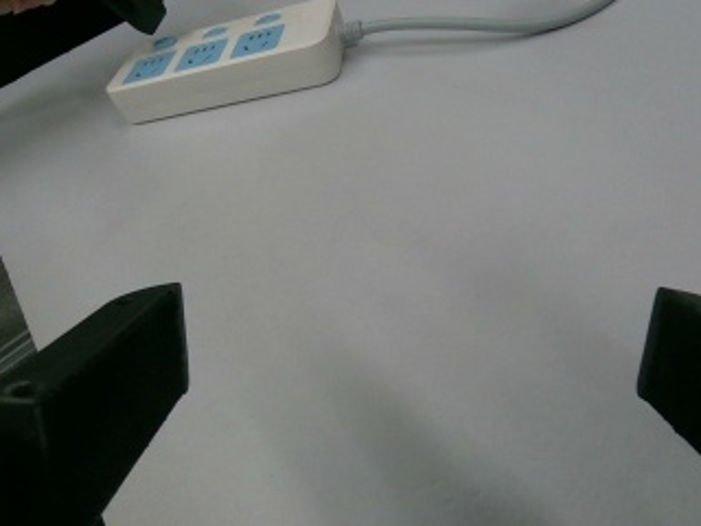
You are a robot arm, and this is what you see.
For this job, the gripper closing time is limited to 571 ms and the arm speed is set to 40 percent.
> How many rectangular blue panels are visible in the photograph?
Three panels
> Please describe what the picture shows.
A white power strip with a grey cable lies on a pale, plain surface, with black gripper jaws visible at the left and right edges.
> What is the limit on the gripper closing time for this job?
The gripper closing time is limited to 571 ms.
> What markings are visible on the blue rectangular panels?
Small dark slots
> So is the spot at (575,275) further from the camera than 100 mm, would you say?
yes
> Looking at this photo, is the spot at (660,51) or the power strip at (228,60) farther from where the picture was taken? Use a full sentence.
Measured from the camera, the farther of the spot at (660,51) and the power strip at (228,60) is the power strip at (228,60).
